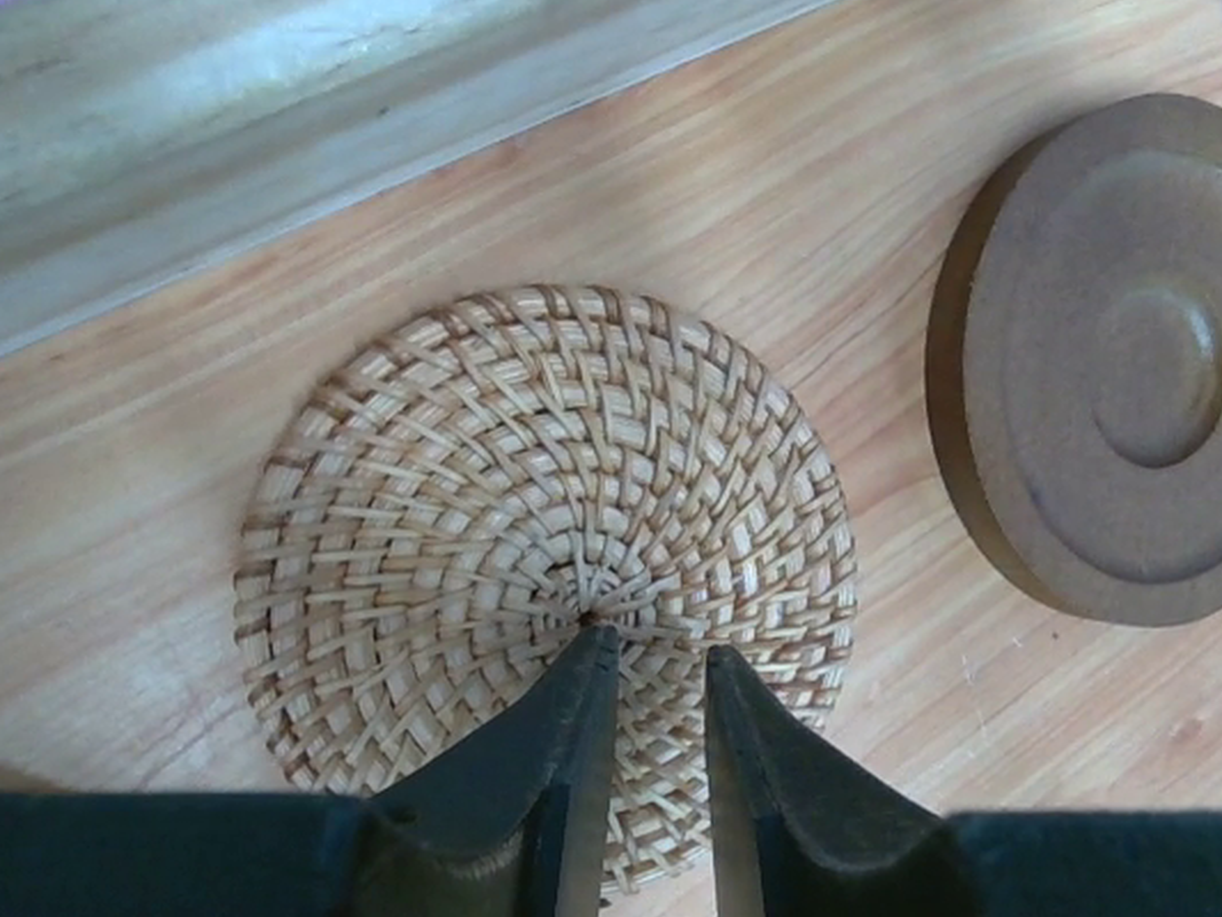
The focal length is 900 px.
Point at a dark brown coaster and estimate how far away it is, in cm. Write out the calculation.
Position in the image: (1138, 335)
Edge pixels: (1137, 99), (1137, 622)
Size in the image = 622 - 99 = 523 px
Physical size ≈ 10.7 cm
Distance = focal length × physical size / size in the image = 900 × 10.7 / 523 = 18.4 cm
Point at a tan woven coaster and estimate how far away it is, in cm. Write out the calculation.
Position in the image: (533, 461)
Edge pixels: (264, 474), (844, 662)
Size in the image = √((844 - 264)² + (662 - 474)²) = 610 px
Physical size ≈ 10.6 cm
Distance = focal length × physical size / size in the image = 900 × 10.6 / 610 = 15.6 cm
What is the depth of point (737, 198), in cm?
16.0
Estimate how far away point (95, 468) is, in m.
0.129
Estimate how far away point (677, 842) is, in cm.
16.1
